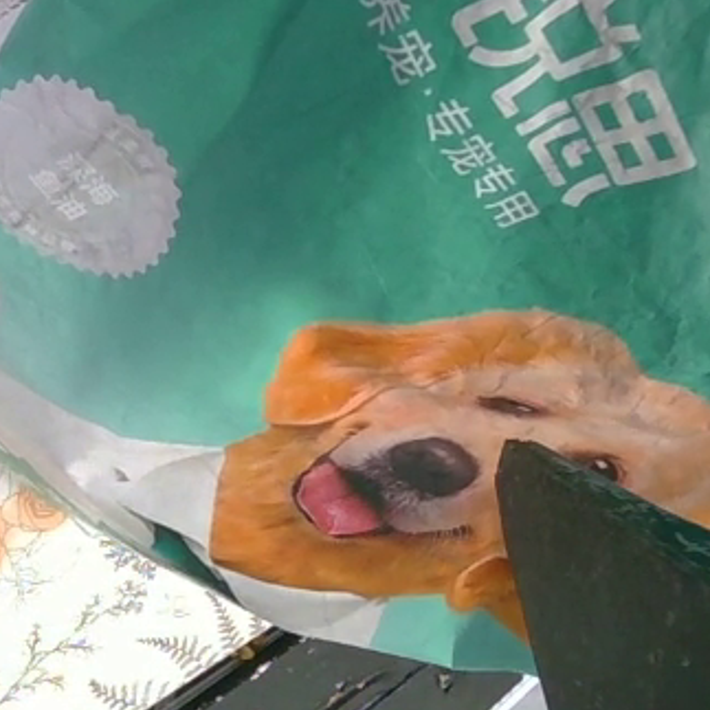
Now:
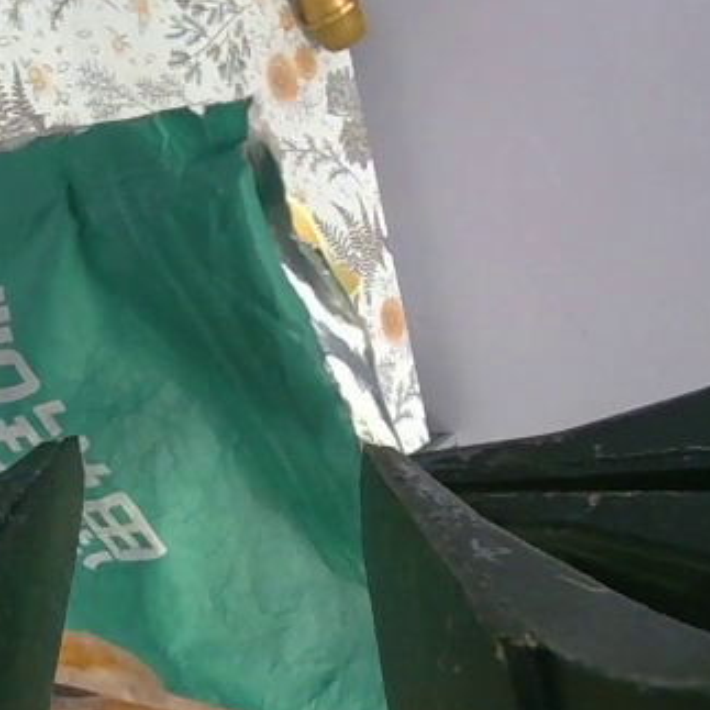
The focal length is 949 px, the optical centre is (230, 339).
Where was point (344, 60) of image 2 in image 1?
out of view
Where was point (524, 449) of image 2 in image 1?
moved
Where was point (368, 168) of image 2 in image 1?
hidden
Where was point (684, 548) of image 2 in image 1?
moved
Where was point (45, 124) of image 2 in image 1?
out of view
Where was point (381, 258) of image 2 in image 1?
hidden
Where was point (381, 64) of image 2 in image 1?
out of view
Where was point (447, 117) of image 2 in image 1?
out of view
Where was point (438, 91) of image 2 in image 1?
out of view
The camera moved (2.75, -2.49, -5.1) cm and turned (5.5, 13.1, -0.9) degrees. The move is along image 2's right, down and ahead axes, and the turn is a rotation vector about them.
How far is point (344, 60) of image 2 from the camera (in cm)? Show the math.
Same point in image 1: out of view, so can't triangulate
Depth by eye ≈ 83.5 cm
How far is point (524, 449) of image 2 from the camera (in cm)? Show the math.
Same point in image 1: it moved, so can't triangulate
Depth by eye ≈ 16.3 cm
